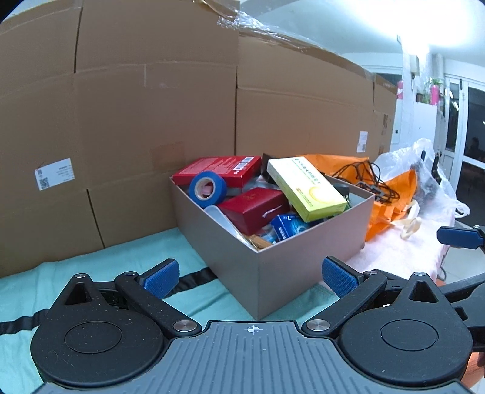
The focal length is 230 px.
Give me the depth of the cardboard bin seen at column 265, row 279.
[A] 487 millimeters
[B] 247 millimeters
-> B
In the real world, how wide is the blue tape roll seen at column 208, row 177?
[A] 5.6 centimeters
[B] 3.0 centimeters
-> A
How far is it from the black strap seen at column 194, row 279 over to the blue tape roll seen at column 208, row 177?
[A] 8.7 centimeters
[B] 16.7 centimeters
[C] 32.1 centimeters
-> B
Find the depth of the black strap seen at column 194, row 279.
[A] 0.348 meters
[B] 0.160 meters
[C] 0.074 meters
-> A
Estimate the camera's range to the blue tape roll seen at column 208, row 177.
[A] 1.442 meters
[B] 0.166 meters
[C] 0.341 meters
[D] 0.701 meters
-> C
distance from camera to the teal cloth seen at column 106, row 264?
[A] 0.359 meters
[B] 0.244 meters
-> A
